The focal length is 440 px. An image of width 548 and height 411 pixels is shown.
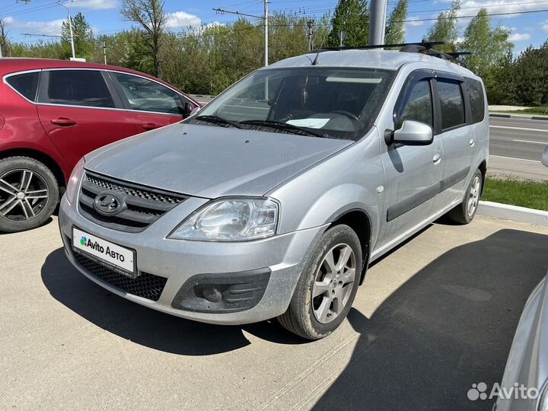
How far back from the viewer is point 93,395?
2.20 metres

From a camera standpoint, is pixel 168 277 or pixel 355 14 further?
pixel 355 14

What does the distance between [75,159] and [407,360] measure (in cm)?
373

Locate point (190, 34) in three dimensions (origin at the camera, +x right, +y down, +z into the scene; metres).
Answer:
(-8.62, -17.67, 45.53)

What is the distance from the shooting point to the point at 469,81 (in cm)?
470

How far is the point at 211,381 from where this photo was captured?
234 cm

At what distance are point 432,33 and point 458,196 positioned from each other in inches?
2089

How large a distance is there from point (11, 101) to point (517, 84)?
45064mm

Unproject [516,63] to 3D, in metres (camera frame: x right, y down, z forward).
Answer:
(22.71, -13.30, 41.25)

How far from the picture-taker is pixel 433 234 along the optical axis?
4.82 meters

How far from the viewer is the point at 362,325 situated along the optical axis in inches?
116

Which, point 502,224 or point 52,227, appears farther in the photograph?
point 502,224

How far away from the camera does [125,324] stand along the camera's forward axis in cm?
282

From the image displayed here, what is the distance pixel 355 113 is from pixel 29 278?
2738mm

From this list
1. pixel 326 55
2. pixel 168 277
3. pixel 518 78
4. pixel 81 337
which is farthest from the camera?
pixel 518 78

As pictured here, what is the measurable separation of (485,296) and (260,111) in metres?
2.28

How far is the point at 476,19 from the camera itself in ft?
155

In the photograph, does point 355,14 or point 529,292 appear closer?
point 529,292

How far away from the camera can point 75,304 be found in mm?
3041

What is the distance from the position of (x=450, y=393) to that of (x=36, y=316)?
2561 millimetres

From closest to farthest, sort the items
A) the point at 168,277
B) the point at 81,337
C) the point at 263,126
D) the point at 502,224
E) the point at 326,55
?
1. the point at 168,277
2. the point at 81,337
3. the point at 263,126
4. the point at 326,55
5. the point at 502,224

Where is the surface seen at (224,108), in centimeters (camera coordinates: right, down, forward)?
(-41, -82, 372)

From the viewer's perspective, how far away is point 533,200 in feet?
19.4
